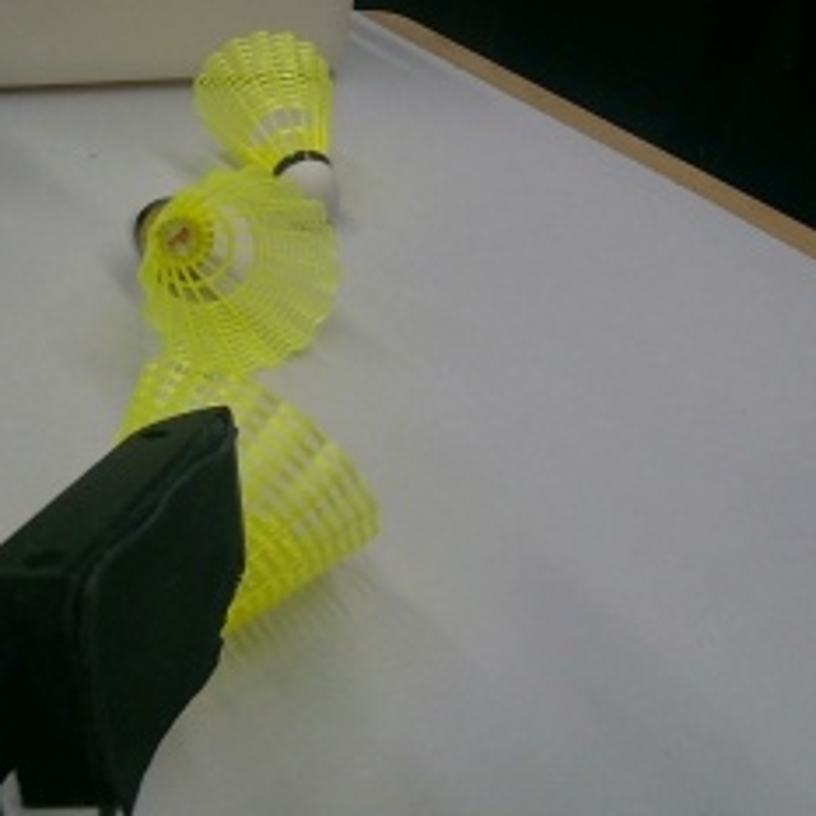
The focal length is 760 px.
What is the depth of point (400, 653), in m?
0.181
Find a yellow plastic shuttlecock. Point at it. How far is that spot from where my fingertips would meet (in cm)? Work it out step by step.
Where the fingertips would meet: at (538, 440), depth ≈ 11.2 cm
Yellow plastic shuttlecock: at (239, 264), depth ≈ 25.6 cm
Forward = object depth - fingertip depth = 25.6 - 11.2 = 14.4 cm
Right of the fingertips ≈ -8.9 cm
Down from the fingertips ≈ -5.1 cm
Distance = √(forward² + right² + down²) = √(14.4² + (-8.9)² + (-5.1)²) = 17.7 cm
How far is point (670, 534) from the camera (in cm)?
23.1
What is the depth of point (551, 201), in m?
0.403
